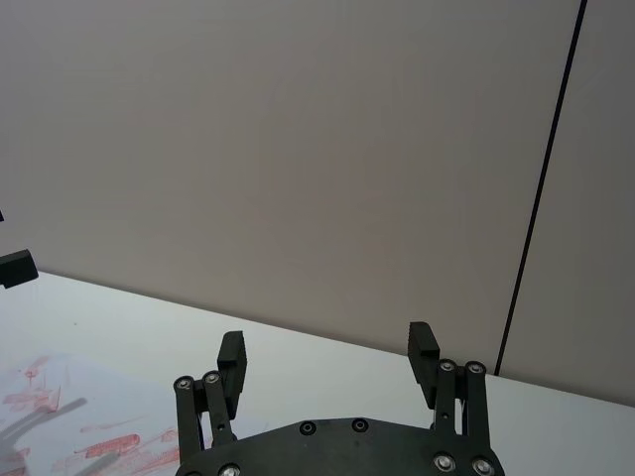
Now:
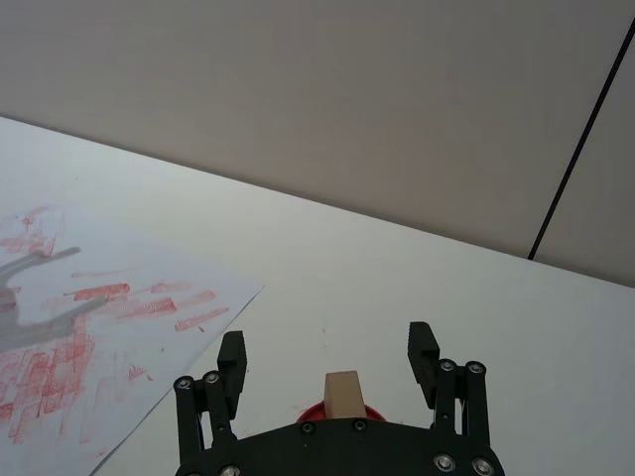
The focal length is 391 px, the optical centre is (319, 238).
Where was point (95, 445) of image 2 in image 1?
out of view
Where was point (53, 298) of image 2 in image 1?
[63, 458]
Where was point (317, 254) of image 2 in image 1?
[311, 387]
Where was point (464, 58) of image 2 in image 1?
[419, 215]
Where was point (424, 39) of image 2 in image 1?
[386, 201]
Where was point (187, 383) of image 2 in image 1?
on the gripper
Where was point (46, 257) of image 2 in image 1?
[52, 412]
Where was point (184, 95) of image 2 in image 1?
[180, 243]
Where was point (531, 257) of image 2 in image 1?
[496, 373]
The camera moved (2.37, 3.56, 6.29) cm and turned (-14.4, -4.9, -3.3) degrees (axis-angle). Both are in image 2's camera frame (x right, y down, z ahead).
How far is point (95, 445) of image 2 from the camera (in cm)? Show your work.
Same point in image 1: out of view, so can't triangulate
Estimated depth ~ 22.2 cm
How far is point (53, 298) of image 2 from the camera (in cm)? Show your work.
Same point in image 1: (63, 458)
Lens distortion: small
Without the rotation = (63, 458) rotated by (14.4, 4.9, 3.3) degrees = (121, 324)
Shift in x = 121 - 53 = 68 px
Pixels from centre = 121 - 319 = -198 px
Depth = (focal length * move right - pixels from centre * move ahead) / shift = (391 * 2.37 - (-198) * 6.29) / 68 = (926.67 - (-1245.42)) / 68 = 2172.09 / 68 = 31.9 cm
